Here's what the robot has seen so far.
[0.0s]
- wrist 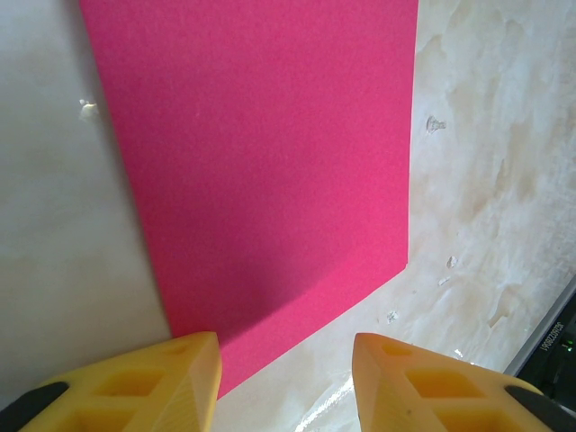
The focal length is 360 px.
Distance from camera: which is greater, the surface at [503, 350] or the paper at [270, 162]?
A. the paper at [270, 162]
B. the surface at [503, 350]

B.

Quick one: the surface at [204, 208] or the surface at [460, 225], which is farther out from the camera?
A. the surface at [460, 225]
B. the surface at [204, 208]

A.

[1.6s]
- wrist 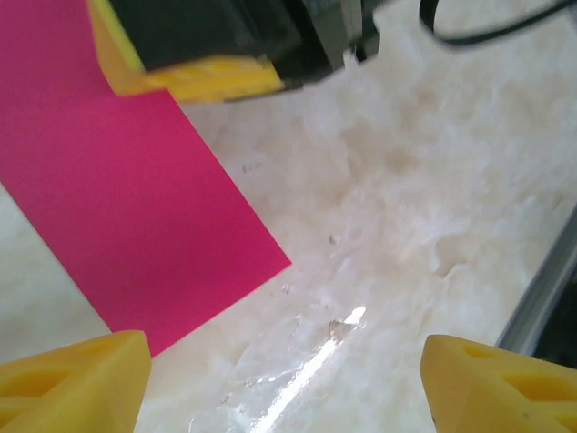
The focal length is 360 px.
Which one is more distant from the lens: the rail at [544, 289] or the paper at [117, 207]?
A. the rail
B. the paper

A.

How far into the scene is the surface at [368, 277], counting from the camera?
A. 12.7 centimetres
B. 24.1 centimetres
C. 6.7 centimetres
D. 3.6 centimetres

B.

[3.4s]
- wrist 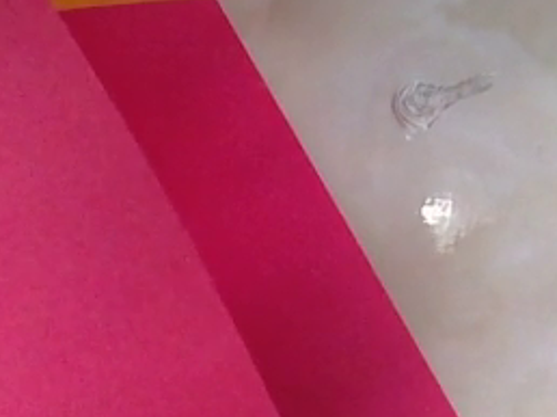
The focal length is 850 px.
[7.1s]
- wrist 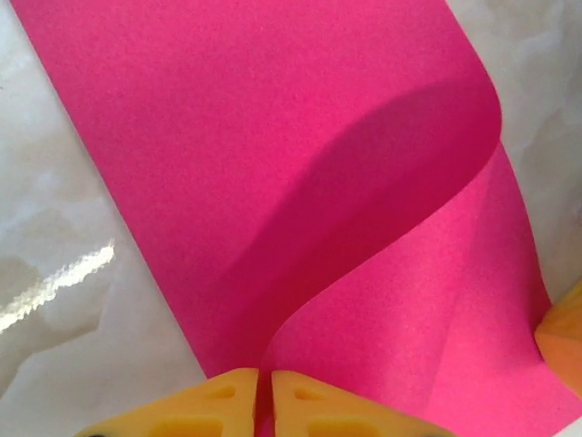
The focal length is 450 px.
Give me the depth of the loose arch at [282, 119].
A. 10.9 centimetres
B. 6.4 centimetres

A.

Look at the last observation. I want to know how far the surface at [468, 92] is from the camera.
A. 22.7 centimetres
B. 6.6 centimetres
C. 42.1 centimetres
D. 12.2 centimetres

D.

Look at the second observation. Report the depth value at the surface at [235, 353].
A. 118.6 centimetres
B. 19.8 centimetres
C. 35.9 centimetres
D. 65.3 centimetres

B.

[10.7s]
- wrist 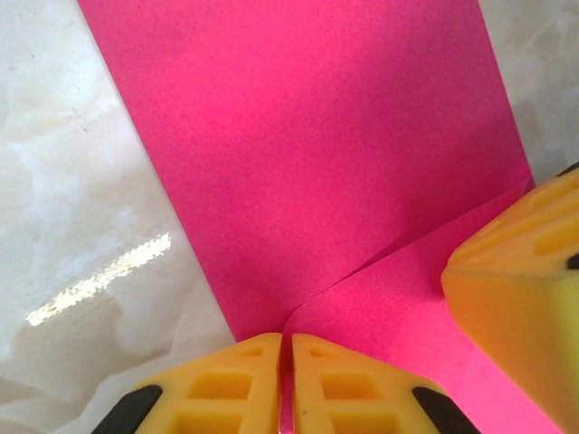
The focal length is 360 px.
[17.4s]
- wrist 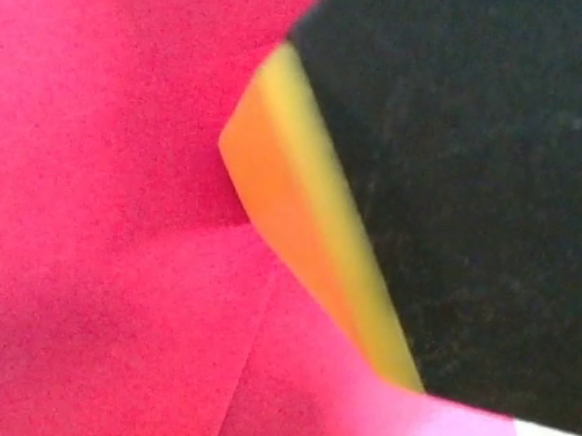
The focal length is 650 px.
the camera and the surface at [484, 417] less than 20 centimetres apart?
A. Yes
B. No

A.

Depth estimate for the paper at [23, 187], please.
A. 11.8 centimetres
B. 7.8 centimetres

B.

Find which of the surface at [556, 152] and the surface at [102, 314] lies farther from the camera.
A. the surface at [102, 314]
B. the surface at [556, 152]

A.

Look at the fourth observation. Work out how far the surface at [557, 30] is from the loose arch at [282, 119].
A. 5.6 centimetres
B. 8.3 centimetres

B.

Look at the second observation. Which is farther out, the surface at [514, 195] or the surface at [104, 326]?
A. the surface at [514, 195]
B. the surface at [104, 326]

A.

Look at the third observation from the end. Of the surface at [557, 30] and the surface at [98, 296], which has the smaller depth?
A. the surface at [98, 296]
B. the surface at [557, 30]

A.

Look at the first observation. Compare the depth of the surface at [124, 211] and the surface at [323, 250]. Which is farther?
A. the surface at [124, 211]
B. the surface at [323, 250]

B.

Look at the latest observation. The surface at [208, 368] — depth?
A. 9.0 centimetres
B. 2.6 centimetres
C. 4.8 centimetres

A.

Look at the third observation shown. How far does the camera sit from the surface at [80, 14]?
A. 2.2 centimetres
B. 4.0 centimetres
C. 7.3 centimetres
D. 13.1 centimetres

D.

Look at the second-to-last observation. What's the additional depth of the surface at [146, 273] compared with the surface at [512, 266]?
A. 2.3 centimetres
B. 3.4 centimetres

A.

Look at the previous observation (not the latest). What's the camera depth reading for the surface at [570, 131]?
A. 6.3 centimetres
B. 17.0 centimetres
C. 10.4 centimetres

C.

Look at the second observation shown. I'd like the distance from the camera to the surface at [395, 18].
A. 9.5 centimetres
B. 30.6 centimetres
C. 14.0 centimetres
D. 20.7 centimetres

B.

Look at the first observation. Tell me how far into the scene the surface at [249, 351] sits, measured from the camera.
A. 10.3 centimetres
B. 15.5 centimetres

A.

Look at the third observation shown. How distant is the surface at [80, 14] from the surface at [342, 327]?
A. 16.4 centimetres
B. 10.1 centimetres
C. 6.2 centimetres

C.

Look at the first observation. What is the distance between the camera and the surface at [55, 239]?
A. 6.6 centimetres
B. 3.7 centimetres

A.

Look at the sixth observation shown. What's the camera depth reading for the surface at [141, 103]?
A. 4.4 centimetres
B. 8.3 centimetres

B.

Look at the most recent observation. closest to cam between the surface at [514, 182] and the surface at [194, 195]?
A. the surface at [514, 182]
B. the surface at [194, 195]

A.

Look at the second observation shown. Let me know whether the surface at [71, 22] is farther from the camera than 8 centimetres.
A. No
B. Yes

B.

